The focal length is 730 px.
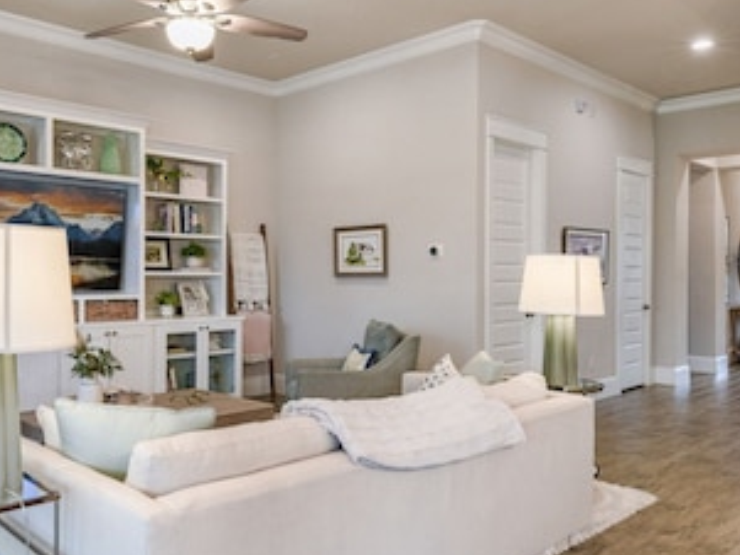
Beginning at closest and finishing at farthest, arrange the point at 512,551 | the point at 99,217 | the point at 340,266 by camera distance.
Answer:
the point at 512,551 < the point at 99,217 < the point at 340,266

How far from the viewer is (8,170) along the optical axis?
16.0 ft

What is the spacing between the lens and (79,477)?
200 centimetres

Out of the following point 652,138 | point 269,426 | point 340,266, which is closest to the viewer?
point 269,426

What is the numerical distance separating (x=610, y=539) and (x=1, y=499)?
113 inches

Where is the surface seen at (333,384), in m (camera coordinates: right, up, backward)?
(-0.27, -0.73, -4.92)

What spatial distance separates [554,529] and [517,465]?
0.51 meters

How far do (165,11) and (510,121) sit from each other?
11.1 feet

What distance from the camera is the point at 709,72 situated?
7.36 metres

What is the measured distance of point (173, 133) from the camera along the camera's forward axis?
6365 millimetres

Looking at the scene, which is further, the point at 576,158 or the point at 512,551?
the point at 576,158

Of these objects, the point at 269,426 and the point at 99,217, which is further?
the point at 99,217

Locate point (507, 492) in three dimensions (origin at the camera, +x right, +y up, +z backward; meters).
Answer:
(0.54, -0.88, -3.08)

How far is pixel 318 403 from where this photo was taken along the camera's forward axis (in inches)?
99.2

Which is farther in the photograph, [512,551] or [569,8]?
[569,8]

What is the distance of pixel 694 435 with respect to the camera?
6066mm

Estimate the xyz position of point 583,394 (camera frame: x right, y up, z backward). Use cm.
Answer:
(111, -63, -406)

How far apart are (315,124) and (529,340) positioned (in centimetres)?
280

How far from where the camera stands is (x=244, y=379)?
7010mm

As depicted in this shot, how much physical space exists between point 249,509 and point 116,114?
4.16 m

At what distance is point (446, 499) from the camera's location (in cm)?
273

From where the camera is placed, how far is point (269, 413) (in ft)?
13.7

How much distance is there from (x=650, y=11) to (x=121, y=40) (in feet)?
13.3
